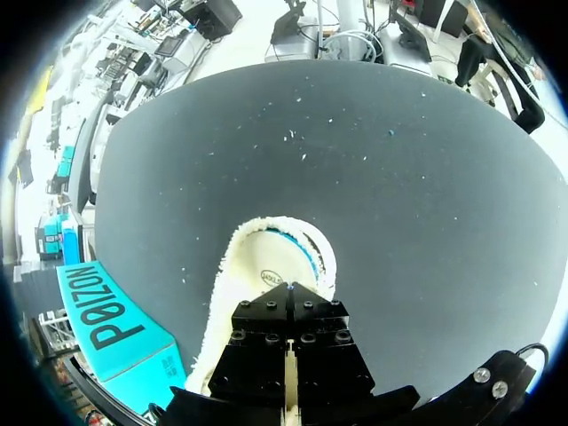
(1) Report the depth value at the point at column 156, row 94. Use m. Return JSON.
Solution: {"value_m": 1.187}
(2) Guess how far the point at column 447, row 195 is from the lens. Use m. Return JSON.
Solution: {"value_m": 0.115}
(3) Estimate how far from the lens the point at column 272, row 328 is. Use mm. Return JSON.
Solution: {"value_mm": 73}
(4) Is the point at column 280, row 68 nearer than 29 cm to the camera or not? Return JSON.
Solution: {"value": true}
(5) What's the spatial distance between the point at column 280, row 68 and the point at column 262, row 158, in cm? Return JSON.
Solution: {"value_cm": 11.0}
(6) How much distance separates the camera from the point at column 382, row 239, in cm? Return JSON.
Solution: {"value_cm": 13.2}
